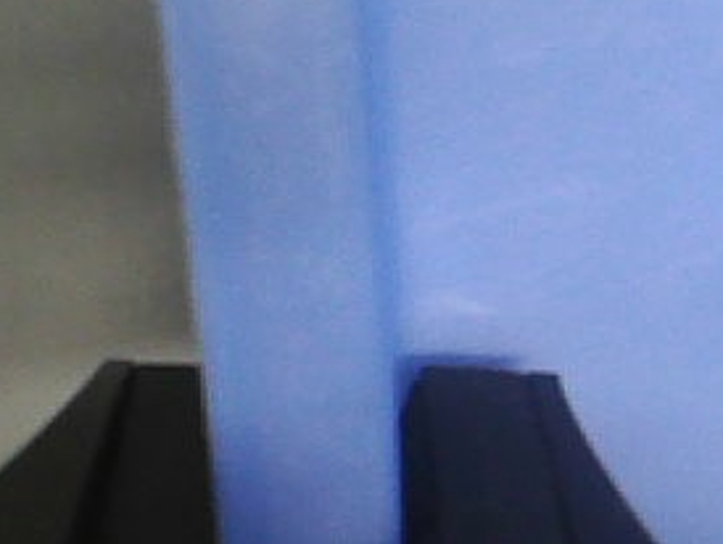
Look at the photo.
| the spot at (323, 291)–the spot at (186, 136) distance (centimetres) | 1.4 |
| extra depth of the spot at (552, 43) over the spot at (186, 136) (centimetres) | 4.7 |
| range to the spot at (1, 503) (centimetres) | 8.7 |
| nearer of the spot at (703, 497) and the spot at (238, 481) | spot at (238, 481) |
